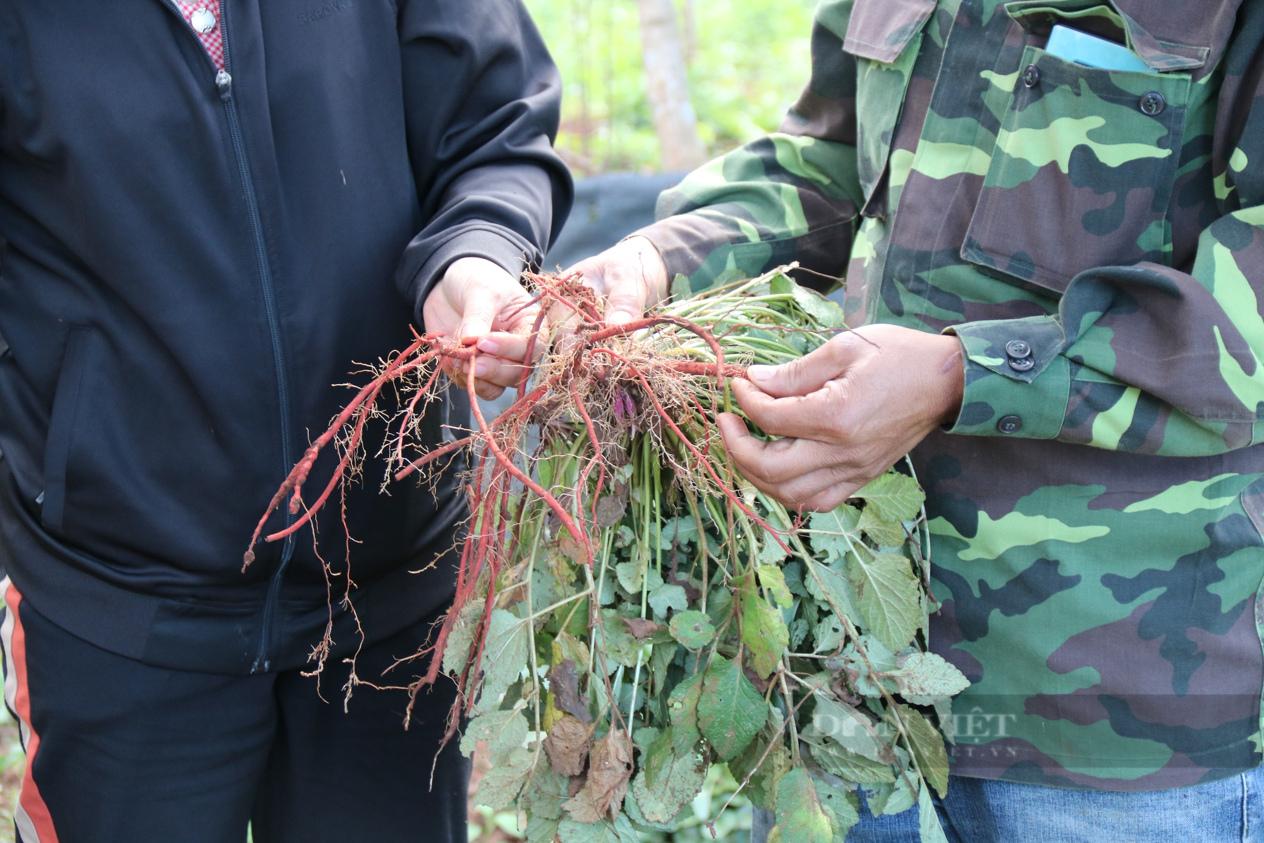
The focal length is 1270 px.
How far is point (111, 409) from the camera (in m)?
0.808
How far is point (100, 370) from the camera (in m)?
0.805
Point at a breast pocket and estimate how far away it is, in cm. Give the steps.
Location: (1079, 171)
Edge pixels: (1011, 275), (1145, 73)
Span in the image = sqrt((1145 - 1011)^2 + (275 - 73)^2) = 242 px
Actual span: about 14.0 cm
Distance = focal length * actual span / span in the image = 1270 * 14.0 / 242 = 73.5 cm
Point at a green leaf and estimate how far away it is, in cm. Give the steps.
Location: (729, 707)
Edge pixels: (723, 657), (734, 754)
Span in the image = sqrt((734 - 723)^2 + (754 - 657)^2) = 98 px
Actual span: about 5.8 cm
Distance = focal length * actual span / span in the image = 1270 * 5.8 / 98 = 75.2 cm
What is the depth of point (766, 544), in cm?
77.1
